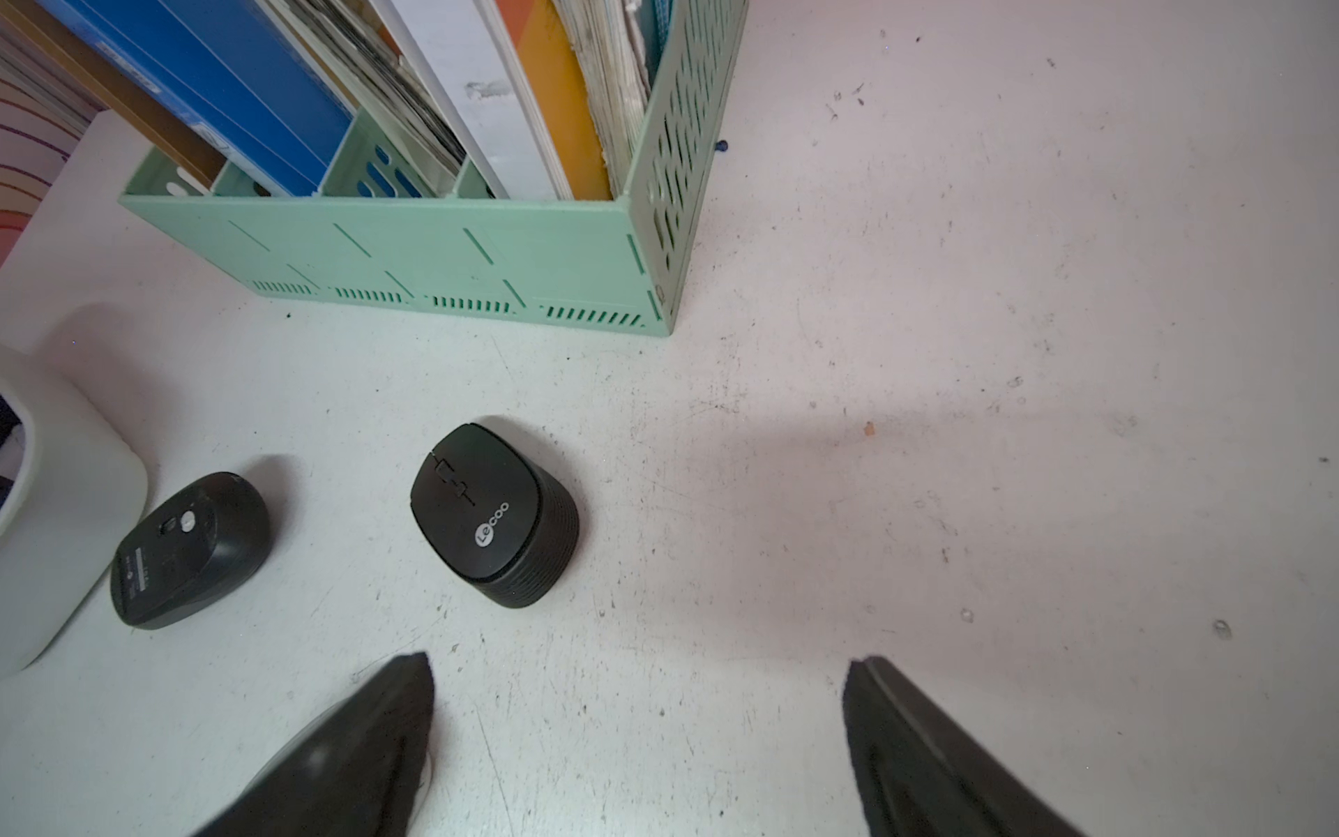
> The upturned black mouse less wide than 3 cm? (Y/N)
N
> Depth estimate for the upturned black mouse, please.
~24.8 cm
